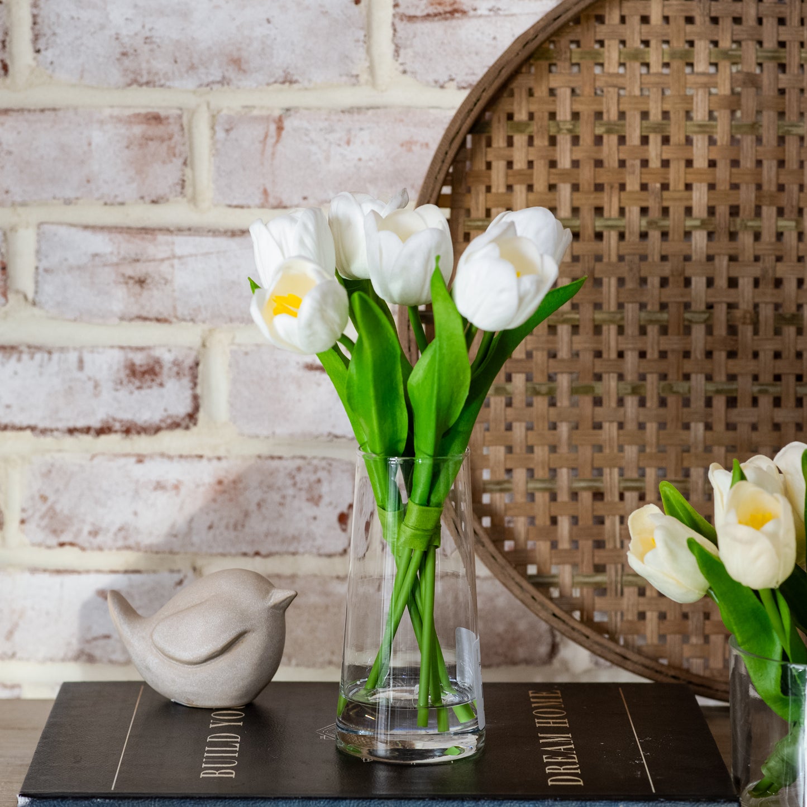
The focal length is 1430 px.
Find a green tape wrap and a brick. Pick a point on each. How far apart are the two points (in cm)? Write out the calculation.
Green tape wrap: pixel (420, 527), depth: about 68.8 cm
Brick: pixel (190, 504), depth: about 90.7 cm
Gap across the image: about 14.4 cm
Depth gap = 90.7 - 68.8 = 21.9 cm
Distance = sqrt(gap across the image^2 + depth gap^2) = sqrt(14.4^2 + 21.9^2) = 26.2 cm
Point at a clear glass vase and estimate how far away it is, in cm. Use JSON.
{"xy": [411, 616], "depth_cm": 69.7}
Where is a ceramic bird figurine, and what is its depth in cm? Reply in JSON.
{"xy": [209, 638], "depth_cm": 75.4}
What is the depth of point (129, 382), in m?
0.90
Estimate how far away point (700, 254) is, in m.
0.85
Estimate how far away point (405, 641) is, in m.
0.70
